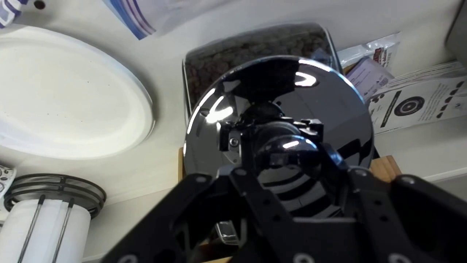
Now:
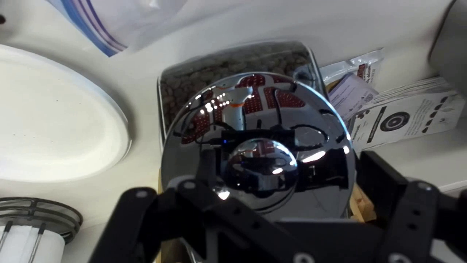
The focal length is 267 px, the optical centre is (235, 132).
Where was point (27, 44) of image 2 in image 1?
[64, 27]
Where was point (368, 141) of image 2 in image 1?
[382, 125]
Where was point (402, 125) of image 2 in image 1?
[416, 110]
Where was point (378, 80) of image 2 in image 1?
[394, 64]
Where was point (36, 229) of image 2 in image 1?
[66, 203]
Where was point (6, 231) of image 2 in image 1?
[39, 203]
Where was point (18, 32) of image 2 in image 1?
[55, 17]
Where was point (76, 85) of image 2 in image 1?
[107, 67]
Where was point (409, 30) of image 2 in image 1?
[426, 13]
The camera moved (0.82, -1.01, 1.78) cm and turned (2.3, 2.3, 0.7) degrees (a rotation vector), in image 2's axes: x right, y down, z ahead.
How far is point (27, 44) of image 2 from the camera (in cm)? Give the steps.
Same point in image 1: (64, 27)
Lens distortion: small
Corrected for the turn = (64, 27) rotated by (-2.3, -2.3, -0.7) degrees = (50, 39)
Disparity in x = 50 - 27 = 23 px
Pixels from centre = 50 - 235 = -185 px
Depth = (focal length × move right - pixels from centre × move ahead) / disparity = (267 × 0.82 - (-185) × 1.78) / 23 = (218.94 - (-329.3)) / 23 = 548.24 / 23 = 23.8 cm
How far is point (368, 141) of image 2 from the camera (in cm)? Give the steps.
Same point in image 1: (382, 125)
Lens distortion: small
Corrected for the turn = (382, 125) rotated by (-2.3, -2.3, -0.7) degrees = (368, 134)
Disparity in y = 134 - 141 = -7 px, too small to triangulate
Depth by eye ≈ 44.4 cm
